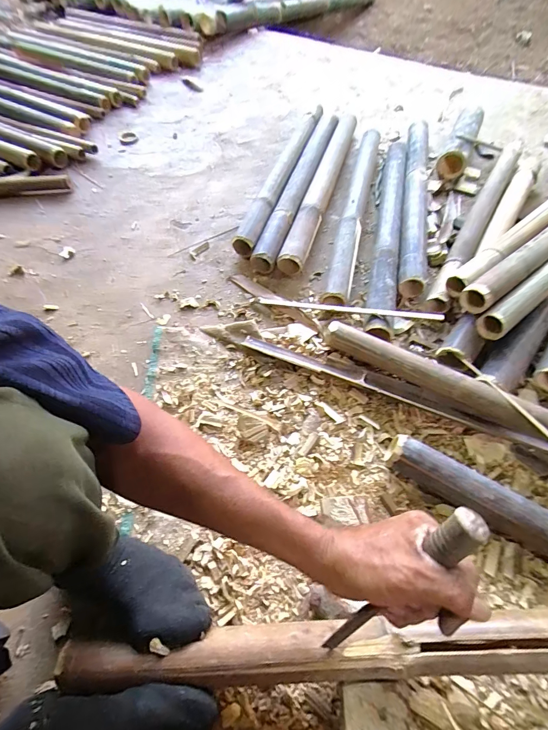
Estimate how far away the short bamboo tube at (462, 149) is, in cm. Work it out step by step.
Endpoints: (476, 107), (445, 182)
Actual span ≈ 22.5 cm
Span in the image = √((476 - 445)² + (182 - 107)²) = 81 px
Focal length ≈ 340 px
Depth = focal length · actual span / span in the image = 340 · 22.5 / 81 = 94.4 cm
